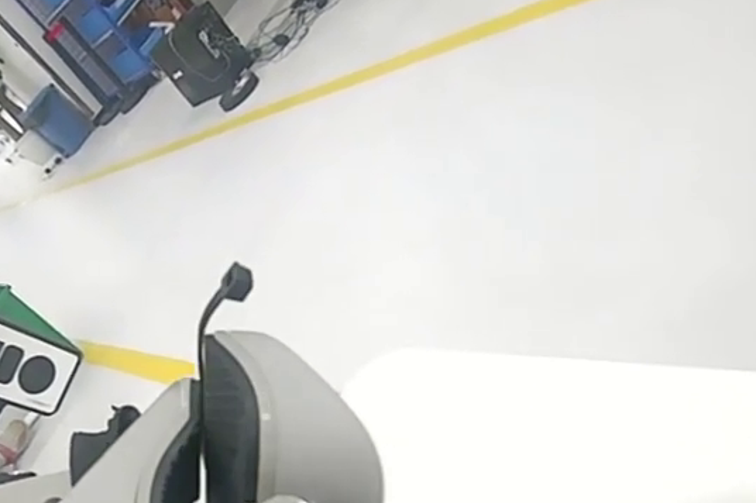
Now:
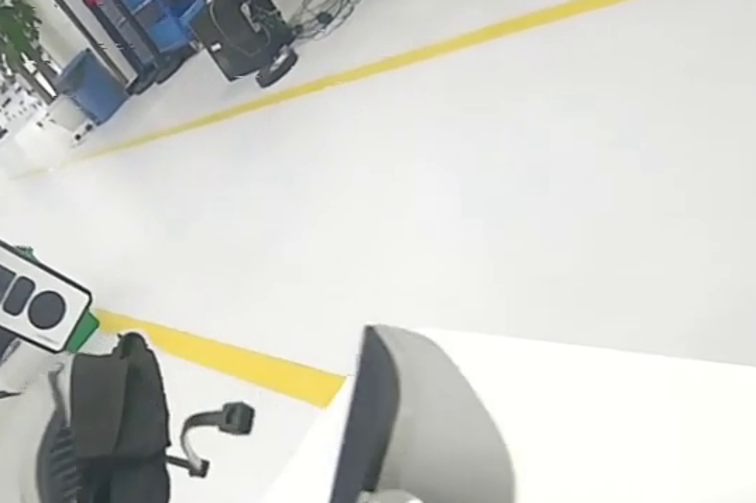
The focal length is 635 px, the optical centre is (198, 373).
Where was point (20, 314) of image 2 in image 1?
[11, 382]
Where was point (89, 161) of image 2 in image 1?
[60, 193]
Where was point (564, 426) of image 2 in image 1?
[545, 435]
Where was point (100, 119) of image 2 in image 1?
[69, 151]
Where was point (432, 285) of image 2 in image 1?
[408, 293]
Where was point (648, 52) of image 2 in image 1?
[593, 56]
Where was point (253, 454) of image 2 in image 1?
hidden
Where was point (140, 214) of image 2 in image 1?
[115, 243]
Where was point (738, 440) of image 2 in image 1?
[709, 439]
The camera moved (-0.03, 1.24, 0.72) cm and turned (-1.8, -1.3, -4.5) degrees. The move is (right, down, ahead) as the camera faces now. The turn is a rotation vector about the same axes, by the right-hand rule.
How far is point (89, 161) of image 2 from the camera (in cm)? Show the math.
Same point in image 1: (60, 193)
Lens distortion: small
Without the rotation = (60, 193) rotated by (1.8, 1.3, 4.5) degrees = (89, 162)
Parallax in y = 162 - 161 = 1 px, too small to triangulate
Depth ~ 481.6 cm
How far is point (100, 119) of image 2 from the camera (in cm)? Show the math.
Same point in image 1: (69, 151)
Lens distortion: small
Without the rotation = (69, 151) rotated by (1.8, 1.3, 4.5) degrees = (101, 120)
Parallax in x = 101 - 100 = 1 px, too small to triangulate
Depth ~ 527.0 cm
